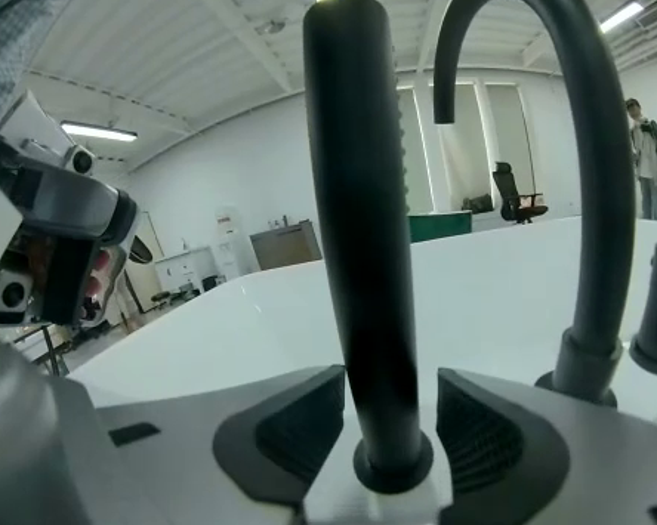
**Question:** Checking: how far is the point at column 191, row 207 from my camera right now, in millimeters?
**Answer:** 4166 millimeters

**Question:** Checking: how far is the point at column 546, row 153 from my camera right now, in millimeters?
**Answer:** 2540 millimeters

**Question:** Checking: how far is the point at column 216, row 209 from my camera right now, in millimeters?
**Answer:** 4030 millimeters

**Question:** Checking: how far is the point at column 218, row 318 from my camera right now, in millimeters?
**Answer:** 769 millimeters

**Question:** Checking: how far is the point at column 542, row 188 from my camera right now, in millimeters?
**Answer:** 2712 millimeters

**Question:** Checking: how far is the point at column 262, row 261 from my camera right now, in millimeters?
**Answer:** 3560 millimeters

